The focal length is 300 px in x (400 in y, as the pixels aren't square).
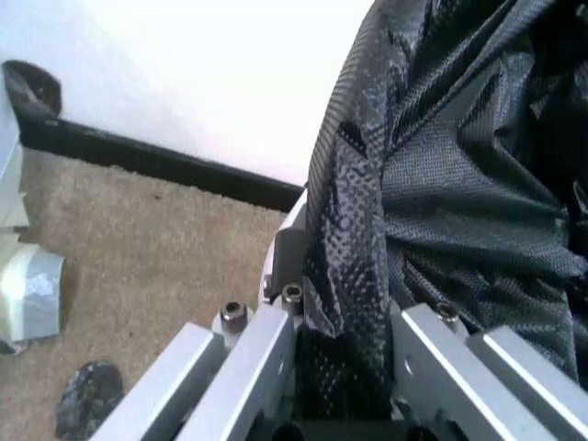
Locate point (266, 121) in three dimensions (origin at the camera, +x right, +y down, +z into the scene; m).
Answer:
(-0.038, -0.114, 0.445)

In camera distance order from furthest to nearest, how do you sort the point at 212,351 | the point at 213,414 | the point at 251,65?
the point at 251,65 > the point at 212,351 > the point at 213,414

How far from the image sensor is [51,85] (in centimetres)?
39.8

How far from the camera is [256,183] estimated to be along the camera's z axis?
510 millimetres

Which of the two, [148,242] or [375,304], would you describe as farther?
[148,242]

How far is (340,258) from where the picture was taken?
3.48 inches

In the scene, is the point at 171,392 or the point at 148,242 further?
the point at 148,242

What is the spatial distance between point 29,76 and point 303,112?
1.211 ft

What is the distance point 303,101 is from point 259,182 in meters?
0.14

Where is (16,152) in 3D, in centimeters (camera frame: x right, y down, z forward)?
(-32.3, -6.2, 34.4)

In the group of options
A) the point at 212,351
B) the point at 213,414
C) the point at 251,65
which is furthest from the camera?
the point at 251,65

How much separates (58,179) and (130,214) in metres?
0.11

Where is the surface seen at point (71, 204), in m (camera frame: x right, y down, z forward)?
(-0.319, -0.021, 0.425)

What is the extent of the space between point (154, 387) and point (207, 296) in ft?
1.23

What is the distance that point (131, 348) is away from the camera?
0.36 meters

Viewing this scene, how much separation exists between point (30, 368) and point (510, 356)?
0.43 metres

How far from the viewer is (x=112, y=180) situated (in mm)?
463

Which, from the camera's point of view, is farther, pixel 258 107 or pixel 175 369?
pixel 258 107

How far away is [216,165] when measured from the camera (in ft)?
1.60

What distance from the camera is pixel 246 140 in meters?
0.46

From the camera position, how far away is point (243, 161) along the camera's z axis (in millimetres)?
489

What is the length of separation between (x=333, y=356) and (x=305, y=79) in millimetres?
366

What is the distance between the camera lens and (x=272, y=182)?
516 millimetres
